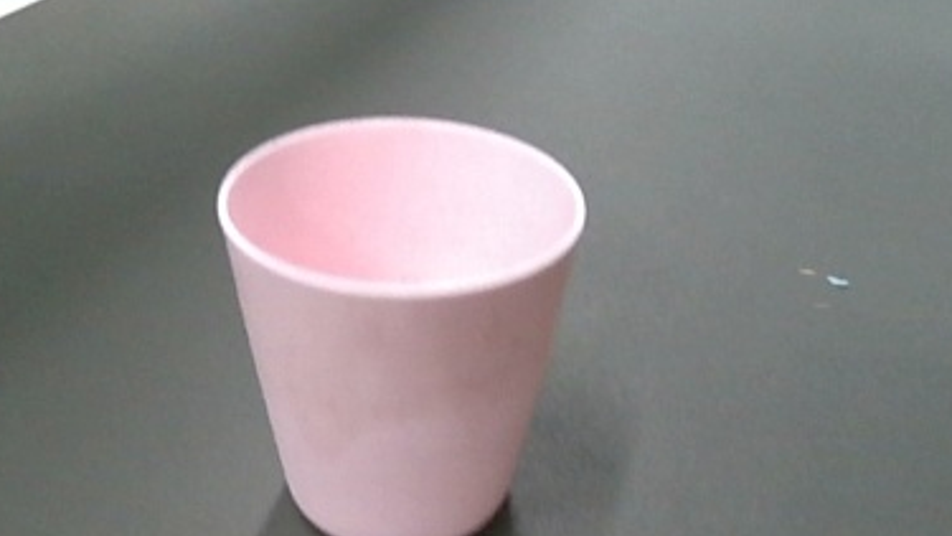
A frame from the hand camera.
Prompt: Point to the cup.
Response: (402, 323)

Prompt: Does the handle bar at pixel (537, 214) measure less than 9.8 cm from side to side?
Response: no handle bar in view

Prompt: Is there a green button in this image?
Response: nope

